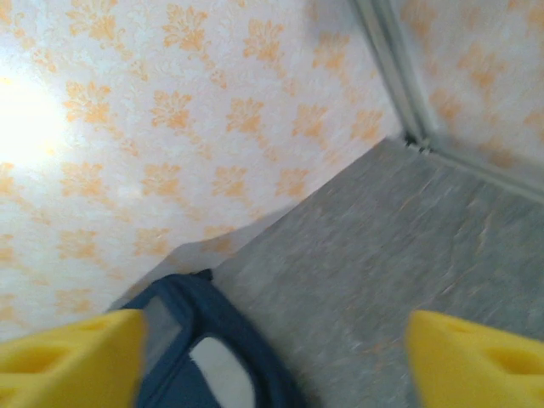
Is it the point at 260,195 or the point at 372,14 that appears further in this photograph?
the point at 260,195

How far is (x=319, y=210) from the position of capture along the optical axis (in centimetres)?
48.5

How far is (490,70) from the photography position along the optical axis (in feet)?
1.14

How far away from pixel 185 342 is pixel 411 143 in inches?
16.51

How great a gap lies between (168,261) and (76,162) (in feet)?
0.61

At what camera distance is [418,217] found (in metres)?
0.38

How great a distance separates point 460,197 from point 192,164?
33.2cm

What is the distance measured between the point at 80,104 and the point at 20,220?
0.549ft

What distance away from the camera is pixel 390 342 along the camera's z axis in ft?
0.97

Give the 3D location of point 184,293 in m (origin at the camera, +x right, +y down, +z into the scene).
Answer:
(-0.111, 0.113, 0.404)

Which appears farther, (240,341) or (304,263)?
(304,263)

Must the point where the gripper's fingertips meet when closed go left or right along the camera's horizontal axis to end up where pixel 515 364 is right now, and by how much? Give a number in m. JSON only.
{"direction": "right", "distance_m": 0.051}

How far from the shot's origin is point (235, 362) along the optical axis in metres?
0.29

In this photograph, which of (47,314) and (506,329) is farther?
(47,314)

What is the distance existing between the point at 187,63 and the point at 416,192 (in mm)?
319

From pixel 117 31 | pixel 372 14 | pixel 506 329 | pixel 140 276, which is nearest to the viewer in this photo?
pixel 506 329

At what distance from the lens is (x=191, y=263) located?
51.2 cm

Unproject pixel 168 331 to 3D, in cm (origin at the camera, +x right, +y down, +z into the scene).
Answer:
(-12.1, 14.8, 37.4)

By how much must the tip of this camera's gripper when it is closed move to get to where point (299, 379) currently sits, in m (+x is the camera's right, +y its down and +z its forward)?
(0.023, 0.136, 0.223)

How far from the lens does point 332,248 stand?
417mm

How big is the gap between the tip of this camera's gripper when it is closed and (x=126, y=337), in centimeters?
4.0

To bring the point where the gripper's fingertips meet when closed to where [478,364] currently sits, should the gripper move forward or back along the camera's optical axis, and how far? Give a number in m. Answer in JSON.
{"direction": "back", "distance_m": 0.030}

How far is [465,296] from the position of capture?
0.29 m

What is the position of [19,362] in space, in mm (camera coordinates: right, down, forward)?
(-53, 33, 68)

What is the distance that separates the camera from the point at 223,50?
15.89 inches

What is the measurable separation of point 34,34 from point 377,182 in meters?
0.43

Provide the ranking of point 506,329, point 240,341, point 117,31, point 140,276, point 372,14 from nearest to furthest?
point 506,329
point 240,341
point 117,31
point 372,14
point 140,276
